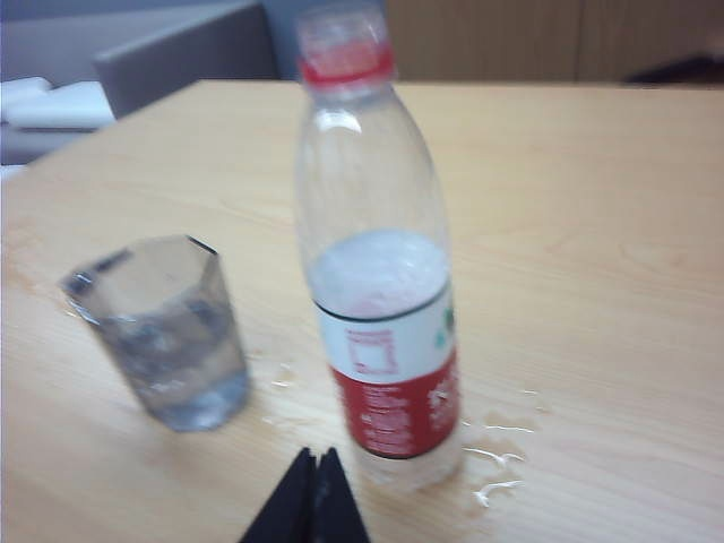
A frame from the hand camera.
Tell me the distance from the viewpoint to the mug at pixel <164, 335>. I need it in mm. 280
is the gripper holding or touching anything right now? no, the gripper doesn't seem to be holding anything.
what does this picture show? a partly filled plastic bottle and a tilted clear glass with liquid in it sit on a wooden table with a few small spills, with dark gripper tips at the bottom edge.
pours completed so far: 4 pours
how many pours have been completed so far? 4 pours have been completed so far.
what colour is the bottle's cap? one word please red
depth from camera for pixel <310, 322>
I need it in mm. 404
